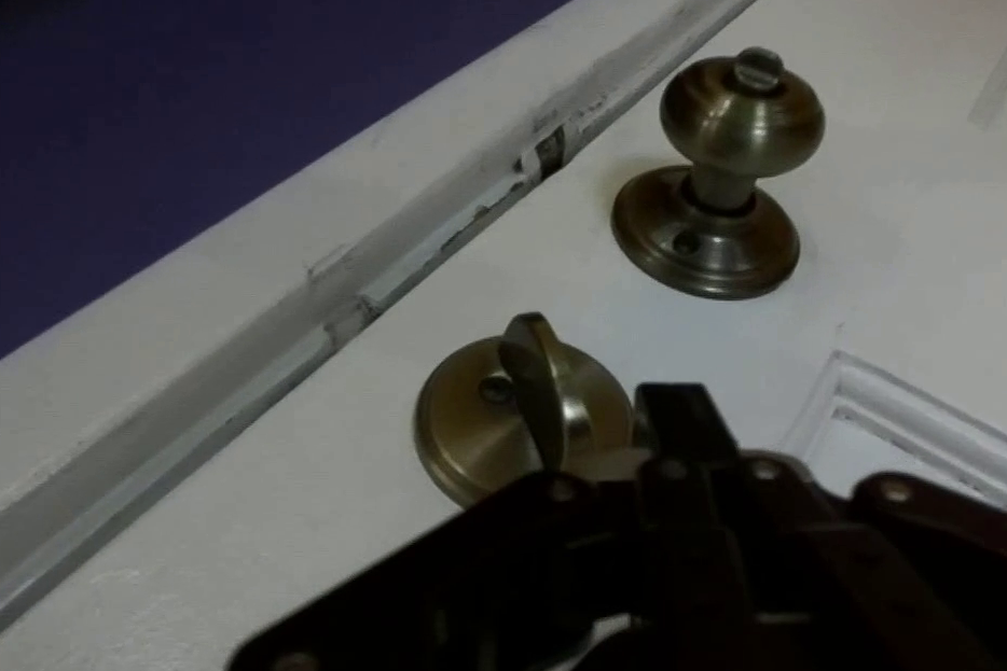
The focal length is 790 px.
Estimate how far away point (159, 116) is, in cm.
29.7
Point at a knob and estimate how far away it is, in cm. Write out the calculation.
Location: (703, 227)
Opposite edges: (693, 294), (742, 51)
Size in the image = sqrt((742 - 693)^2 + (294 - 51)^2) = 248 px
Actual size: about 7.8 cm
Distance from the camera = focal length * actual size / size in the image = 790 * 7.8 / 248 = 24.8 cm
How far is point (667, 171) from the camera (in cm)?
29.7
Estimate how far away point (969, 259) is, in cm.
30.2
